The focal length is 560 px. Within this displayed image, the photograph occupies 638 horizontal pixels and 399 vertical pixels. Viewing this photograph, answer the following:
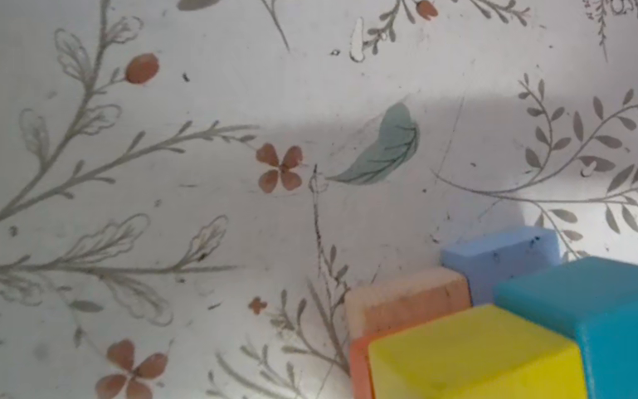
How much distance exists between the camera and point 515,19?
0.16 meters

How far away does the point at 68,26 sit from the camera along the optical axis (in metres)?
0.13

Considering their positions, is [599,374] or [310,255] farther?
[310,255]

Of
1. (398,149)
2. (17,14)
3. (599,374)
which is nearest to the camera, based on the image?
(599,374)

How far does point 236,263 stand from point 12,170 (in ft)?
0.17

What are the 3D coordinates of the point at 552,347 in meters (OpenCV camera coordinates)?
(0.041, 0.024, 0.097)

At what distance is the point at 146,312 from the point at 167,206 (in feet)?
0.07

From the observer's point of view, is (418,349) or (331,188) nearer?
(418,349)

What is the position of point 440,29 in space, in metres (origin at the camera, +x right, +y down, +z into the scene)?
(0.034, -0.045, 0.152)

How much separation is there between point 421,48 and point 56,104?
0.09 metres

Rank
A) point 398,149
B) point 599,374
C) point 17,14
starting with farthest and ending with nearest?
1. point 398,149
2. point 17,14
3. point 599,374

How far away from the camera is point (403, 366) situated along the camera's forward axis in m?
0.10

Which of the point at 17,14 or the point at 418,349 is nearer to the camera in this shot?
the point at 418,349

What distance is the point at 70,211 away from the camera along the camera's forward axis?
5.24 inches

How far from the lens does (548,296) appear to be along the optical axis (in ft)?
0.36

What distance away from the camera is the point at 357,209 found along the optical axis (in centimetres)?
14.9

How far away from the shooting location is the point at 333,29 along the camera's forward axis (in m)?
0.14

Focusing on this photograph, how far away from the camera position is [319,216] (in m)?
0.15

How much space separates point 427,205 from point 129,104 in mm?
79

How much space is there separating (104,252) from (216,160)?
3.1 cm

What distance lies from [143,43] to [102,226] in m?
0.04

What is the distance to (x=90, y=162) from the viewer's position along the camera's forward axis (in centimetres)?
13.3

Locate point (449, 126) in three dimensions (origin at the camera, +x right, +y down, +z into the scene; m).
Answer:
(0.037, -0.020, 0.154)
